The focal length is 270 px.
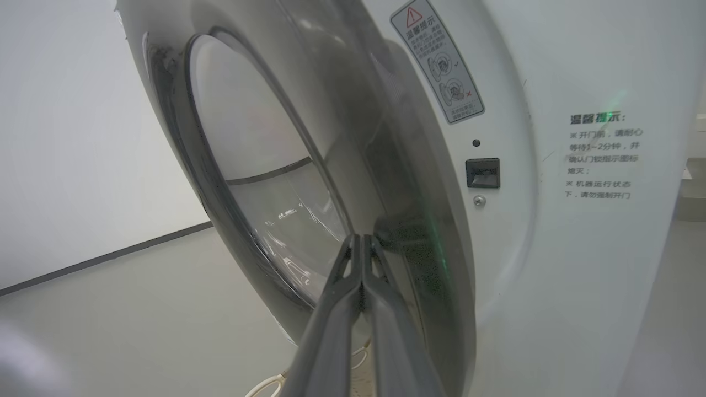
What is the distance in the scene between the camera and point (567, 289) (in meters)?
0.156

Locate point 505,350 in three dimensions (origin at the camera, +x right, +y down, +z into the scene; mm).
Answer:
(121, 121, 208)

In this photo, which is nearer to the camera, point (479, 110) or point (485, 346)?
point (479, 110)

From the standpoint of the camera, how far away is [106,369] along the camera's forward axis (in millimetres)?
715

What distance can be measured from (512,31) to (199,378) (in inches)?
33.33

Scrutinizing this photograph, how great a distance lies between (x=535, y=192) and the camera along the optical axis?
0.148 meters

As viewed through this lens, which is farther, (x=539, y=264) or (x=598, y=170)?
(x=539, y=264)

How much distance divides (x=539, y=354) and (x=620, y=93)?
0.587ft

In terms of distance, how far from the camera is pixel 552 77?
0.385 ft

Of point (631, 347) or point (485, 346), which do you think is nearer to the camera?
point (631, 347)

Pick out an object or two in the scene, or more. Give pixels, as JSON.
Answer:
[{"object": "dark skirting", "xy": [110, 255]}, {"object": "plain white wall", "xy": [83, 137]}]

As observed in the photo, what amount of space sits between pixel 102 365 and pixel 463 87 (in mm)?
1096

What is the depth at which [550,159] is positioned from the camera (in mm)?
133

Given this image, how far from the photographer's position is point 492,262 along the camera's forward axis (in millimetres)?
195

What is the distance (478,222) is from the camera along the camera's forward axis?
0.190 m

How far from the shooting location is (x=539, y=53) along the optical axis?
11.7 cm

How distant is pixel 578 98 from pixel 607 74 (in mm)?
13

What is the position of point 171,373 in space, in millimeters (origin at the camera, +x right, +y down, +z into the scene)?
(-460, 448, 664)
